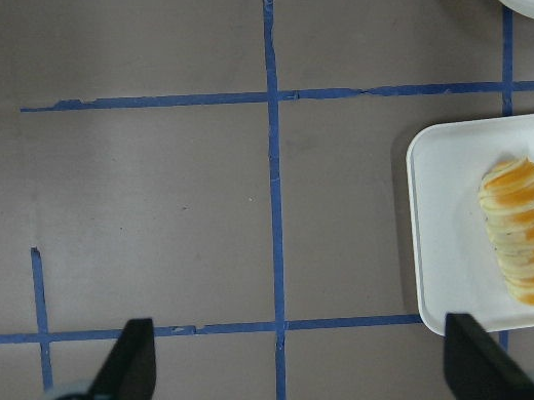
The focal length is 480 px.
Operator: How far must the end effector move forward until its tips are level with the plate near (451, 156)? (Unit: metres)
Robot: About 0.329 m.
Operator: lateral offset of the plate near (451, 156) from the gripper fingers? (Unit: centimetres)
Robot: Right 18.0 cm.
